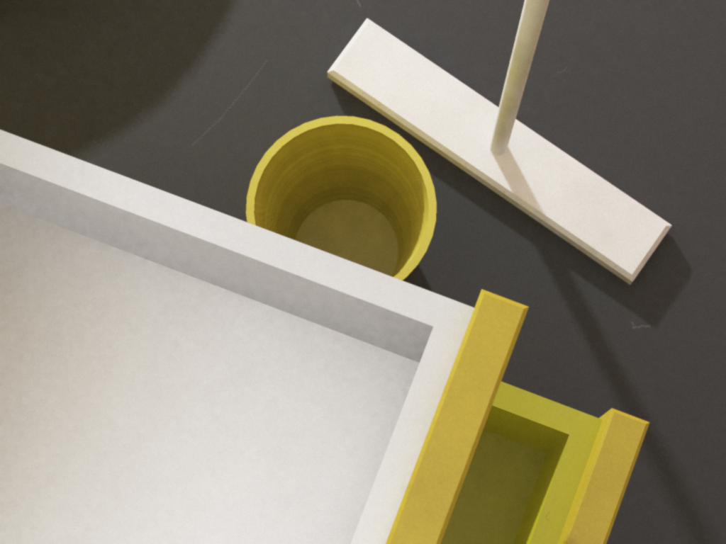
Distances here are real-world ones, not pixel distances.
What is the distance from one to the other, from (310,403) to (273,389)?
1.1 centimetres

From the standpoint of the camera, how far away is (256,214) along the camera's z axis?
2.285 ft

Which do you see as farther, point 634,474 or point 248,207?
point 634,474

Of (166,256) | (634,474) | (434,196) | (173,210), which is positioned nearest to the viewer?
(173,210)

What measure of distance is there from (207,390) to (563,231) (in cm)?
28.4

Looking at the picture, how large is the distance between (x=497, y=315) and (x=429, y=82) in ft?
1.200

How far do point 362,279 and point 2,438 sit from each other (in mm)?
136

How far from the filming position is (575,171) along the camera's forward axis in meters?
0.777

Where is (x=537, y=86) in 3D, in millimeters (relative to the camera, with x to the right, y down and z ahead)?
(77, -82, 796)

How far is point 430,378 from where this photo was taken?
0.447 metres

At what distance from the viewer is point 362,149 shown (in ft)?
2.366

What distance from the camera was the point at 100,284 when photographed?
0.533 m

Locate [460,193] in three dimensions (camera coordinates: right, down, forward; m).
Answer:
(0.042, -0.034, 0.788)

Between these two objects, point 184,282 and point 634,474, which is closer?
point 184,282

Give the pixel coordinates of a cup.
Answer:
[347, 193]

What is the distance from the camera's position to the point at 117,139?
2.604 ft

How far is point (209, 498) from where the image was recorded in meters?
0.522

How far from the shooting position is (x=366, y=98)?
0.785m
